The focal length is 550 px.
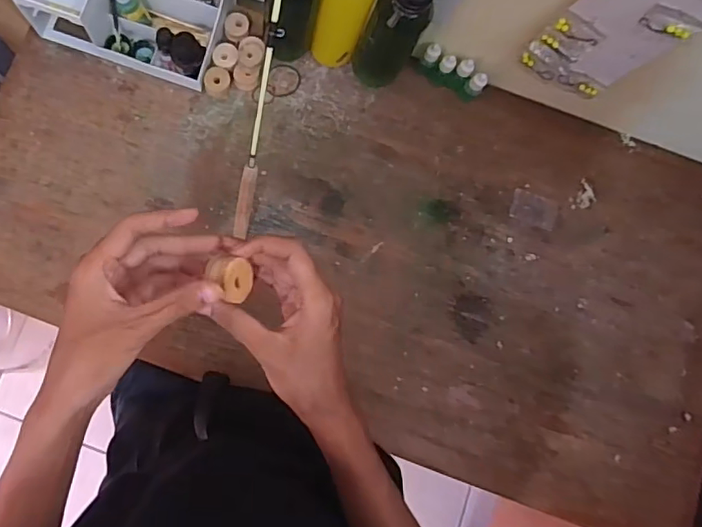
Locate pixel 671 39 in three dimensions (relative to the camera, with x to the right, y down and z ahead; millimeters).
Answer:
(291, -210, 540)

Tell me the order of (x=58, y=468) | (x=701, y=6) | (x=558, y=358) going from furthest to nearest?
(x=558, y=358), (x=701, y=6), (x=58, y=468)

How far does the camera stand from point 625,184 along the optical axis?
77.1 cm

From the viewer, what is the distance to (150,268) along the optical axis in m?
0.399

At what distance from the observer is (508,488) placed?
2.341 ft

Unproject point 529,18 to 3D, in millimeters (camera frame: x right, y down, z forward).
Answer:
(192, -270, 615)

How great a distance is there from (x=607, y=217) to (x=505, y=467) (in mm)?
345

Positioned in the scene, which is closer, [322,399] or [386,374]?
[322,399]

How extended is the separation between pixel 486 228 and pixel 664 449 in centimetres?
34.0

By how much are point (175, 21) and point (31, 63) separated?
0.198 m

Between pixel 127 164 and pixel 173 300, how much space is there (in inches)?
14.81

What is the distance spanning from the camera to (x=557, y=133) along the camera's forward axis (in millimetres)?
755

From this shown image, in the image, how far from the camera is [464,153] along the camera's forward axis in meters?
0.740

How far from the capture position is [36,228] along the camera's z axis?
0.628m

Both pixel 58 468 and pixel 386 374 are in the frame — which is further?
pixel 386 374

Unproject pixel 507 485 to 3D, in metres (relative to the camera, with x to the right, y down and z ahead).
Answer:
(0.181, 0.263, 0.713)

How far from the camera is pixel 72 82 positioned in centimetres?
64.3

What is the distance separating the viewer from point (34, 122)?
63.0cm

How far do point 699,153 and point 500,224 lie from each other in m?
0.279

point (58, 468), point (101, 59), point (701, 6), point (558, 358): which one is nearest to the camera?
point (58, 468)

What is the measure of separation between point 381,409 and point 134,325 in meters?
0.407

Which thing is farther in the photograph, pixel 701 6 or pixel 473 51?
pixel 473 51

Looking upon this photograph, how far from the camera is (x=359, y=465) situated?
397 millimetres
